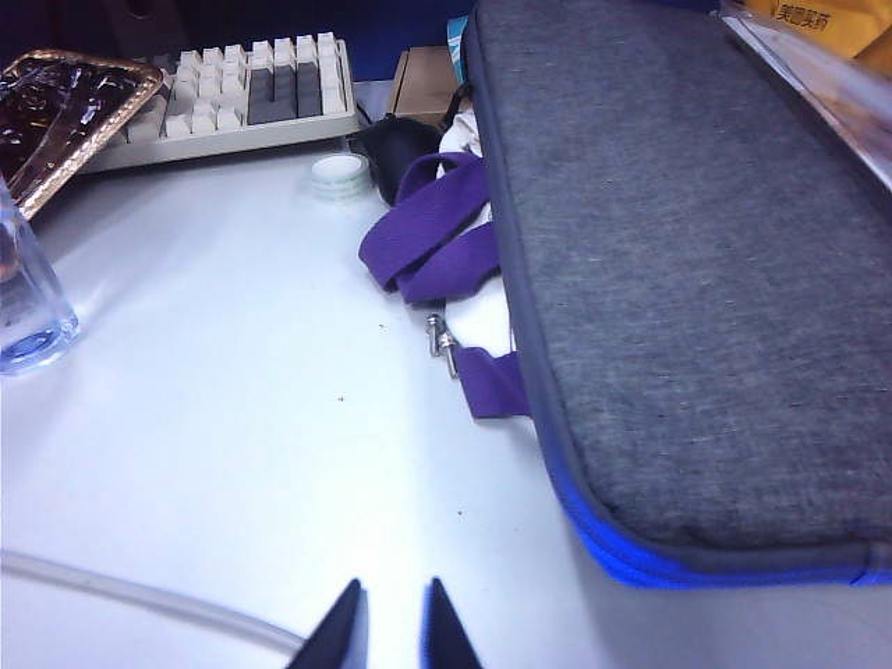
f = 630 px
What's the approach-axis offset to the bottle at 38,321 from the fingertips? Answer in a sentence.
The forward offset of the bottle at 38,321 from the gripper's fingertips along the approach axis is 20.9 cm.
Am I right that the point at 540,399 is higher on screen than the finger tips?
Yes.
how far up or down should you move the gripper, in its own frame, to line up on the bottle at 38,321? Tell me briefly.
You'd move 8.1 cm down.
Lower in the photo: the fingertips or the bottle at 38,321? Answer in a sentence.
In the photo, the fingertips appear lower than the bottle at 38,321.
